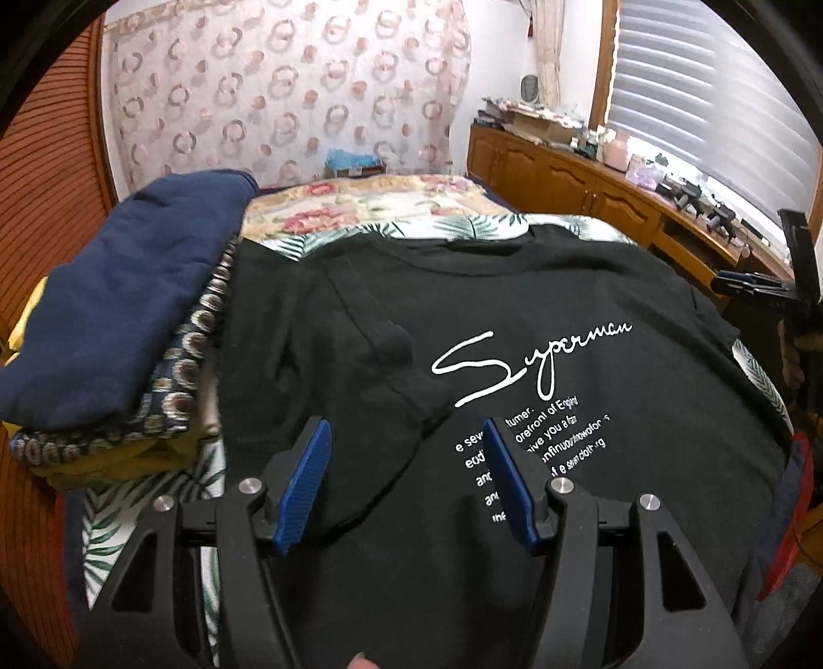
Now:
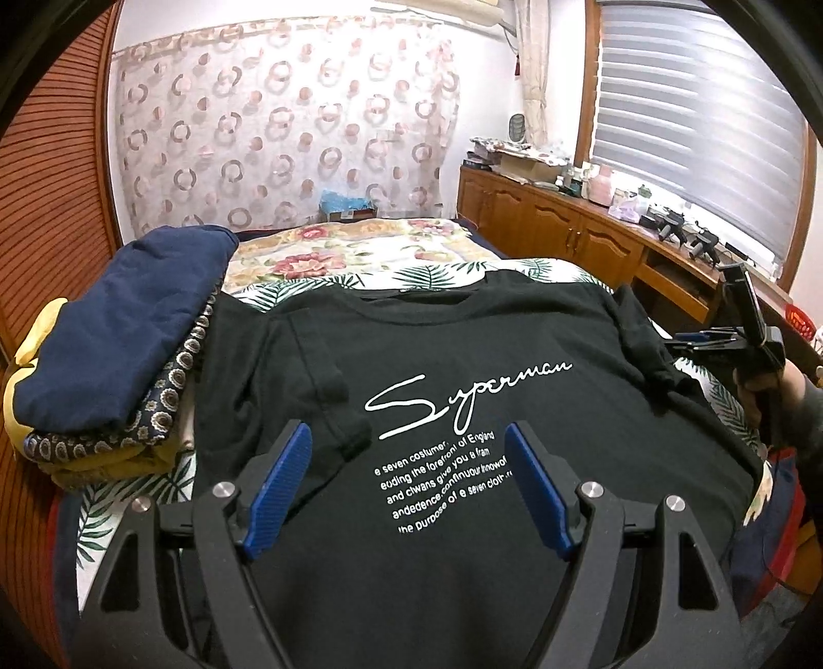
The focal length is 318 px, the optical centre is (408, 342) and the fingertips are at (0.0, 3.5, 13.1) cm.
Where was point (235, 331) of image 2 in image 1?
[264, 282]
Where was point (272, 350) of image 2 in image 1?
[309, 305]
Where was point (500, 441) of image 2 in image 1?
[585, 408]
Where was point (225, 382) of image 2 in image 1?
[255, 346]
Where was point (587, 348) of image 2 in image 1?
[643, 309]
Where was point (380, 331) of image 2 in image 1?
[433, 283]
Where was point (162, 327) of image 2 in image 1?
[174, 280]
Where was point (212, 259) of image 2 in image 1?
[229, 202]
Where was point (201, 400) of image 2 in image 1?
[227, 371]
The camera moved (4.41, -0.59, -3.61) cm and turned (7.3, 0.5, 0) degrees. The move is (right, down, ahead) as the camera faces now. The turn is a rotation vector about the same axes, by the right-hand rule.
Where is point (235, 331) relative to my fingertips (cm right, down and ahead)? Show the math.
In image 1: (264, 282)
Lens distortion: too large to triangulate
Depth: about 23.5 cm
Right of the camera: about -14.3 cm
Down from the camera: about -1.0 cm
Offset = (right, down, depth) - fingertips = (-14.3, -1.0, 23.5) - (0.0, 3.5, 13.1) = (-14.3, -4.5, 10.4) cm
Would the fingertips close on that exact spot? no
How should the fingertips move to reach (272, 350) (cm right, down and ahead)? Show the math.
In image 1: (309, 305)
Lens distortion: too large to triangulate
Depth: about 25.0 cm
Right of the camera: about -11.4 cm
Down from the camera: about 0.6 cm
Offset = (right, down, depth) - fingertips = (-11.4, 0.6, 25.0) - (0.0, 3.5, 13.1) = (-11.4, -2.9, 11.9) cm
Would the fingertips close on that exact spot? no
